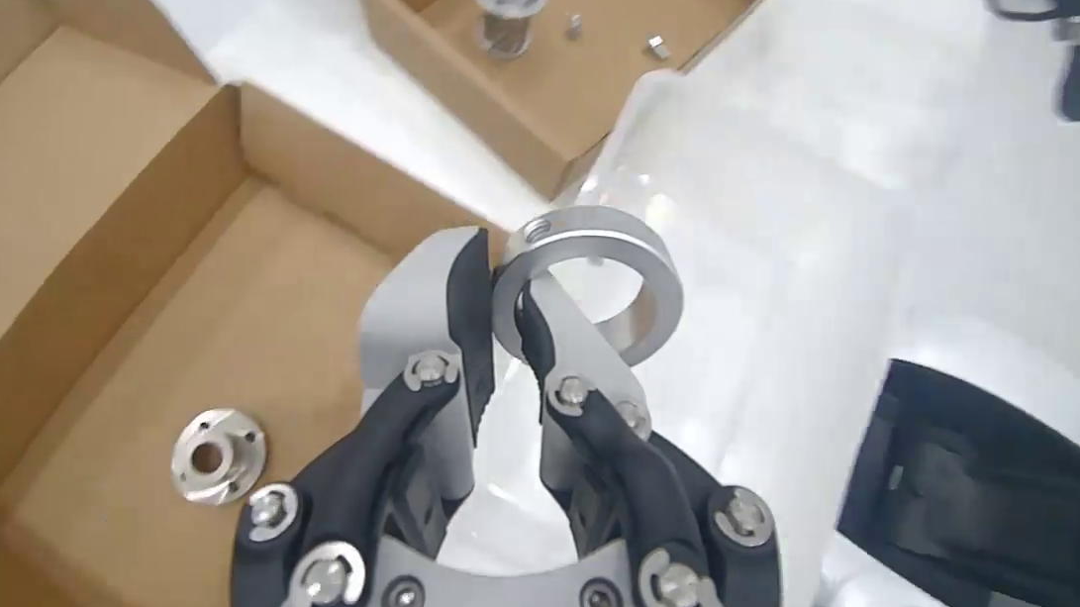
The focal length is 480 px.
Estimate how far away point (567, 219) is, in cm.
13.1
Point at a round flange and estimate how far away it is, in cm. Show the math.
Pixel: (221, 452)
Opposite edges: (218, 409), (218, 504)
Span in pixels = 504 - 409 = 95 px
Real span ≈ 5.8 cm
Depth = focal length × real span / span in pixels = 480 × 5.8 / 95 = 29.3 cm
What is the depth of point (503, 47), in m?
0.39
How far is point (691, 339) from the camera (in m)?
0.35
